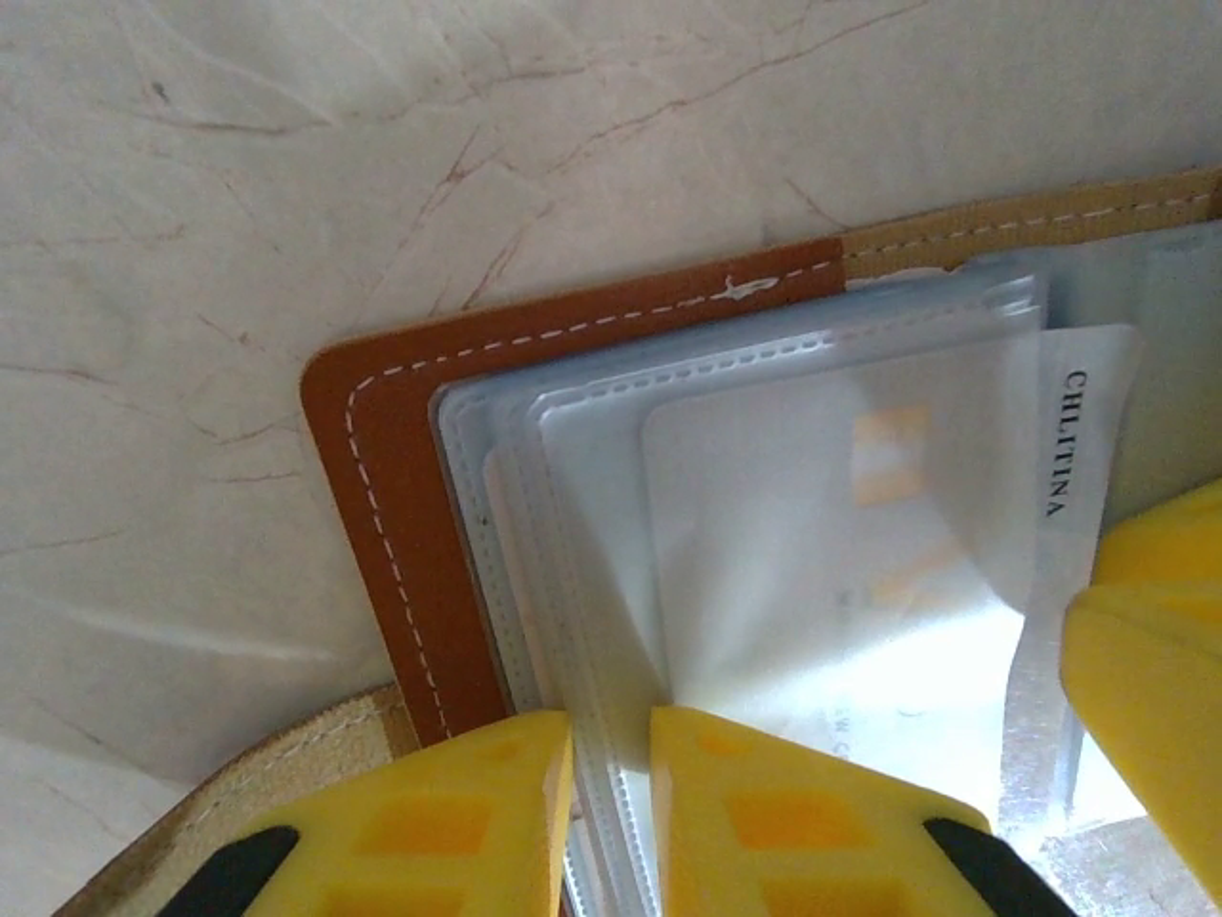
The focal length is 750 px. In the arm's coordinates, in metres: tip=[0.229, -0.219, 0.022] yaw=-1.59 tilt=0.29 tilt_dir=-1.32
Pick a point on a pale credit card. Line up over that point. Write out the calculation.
Pale credit card: at (841, 554)
Going straight down, the gripper lands at: (606, 744)
Offset right in the picture ≈ 0.027 m
Offset up in the picture ≈ 0.025 m
Picture right, in the arm's axes = (cos(yaw), sin(yaw)) = (cos(-1.59), sin(-1.59)) = (-0.019, -1.000)
Picture up, in the arm's axes = (-sin(yaw), cos(yaw)) = (1.000, -0.019)
Move = offset right · picture right + offset up · picture up = 0.027 · (-0.019, -1.000) + 0.025 · (1.000, -0.019) = (0.024, -0.027) m
Goal = tip + move = (0.229, -0.219) + (0.024, -0.027) = (0.253, -0.246) m
Length of the move = √(0.024² + (-0.027)²) = 0.036 m
Lined up before the move (within 0.02 m)? 0.036 ≥ 0.02, so no
